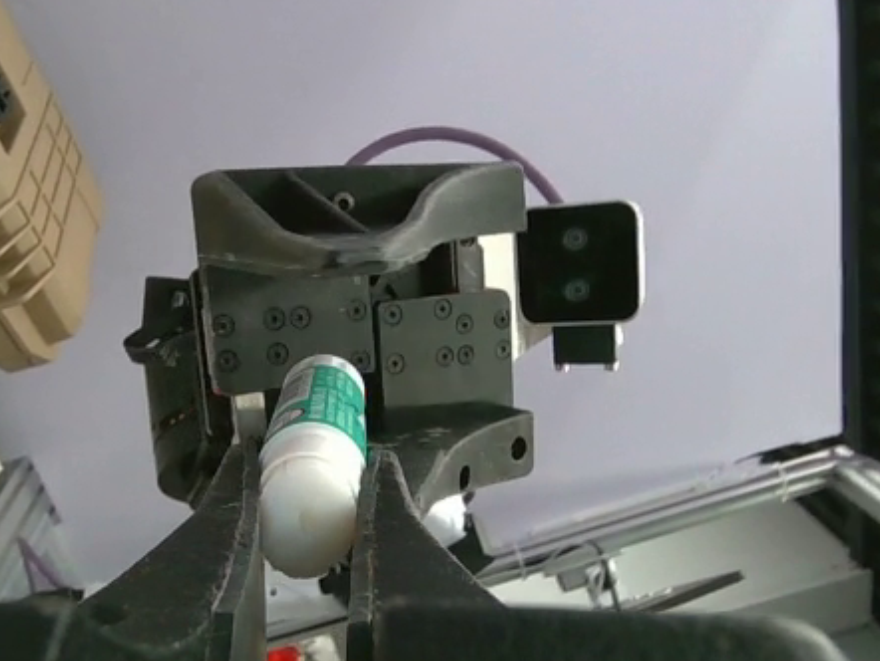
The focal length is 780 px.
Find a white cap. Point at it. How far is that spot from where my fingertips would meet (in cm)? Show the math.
Where the fingertips would meet: pixel (319, 465), depth ≈ 14.9 cm
White cap: pixel (305, 494), depth ≈ 11.2 cm
Forward = object depth - fingertip depth = 11.2 - 14.9 = -3.7 cm
Right of the fingertips ≈ 0.0 cm
Down from the fingertips ≈ 0.0 cm
Distance = sqrt(forward^2 + right^2 + down^2) = sqrt((-3.7)^2 + 0.0^2 + 0.0^2) = 3.7 cm
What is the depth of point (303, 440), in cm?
12.5
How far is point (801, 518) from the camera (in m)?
3.521
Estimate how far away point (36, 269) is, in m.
0.529
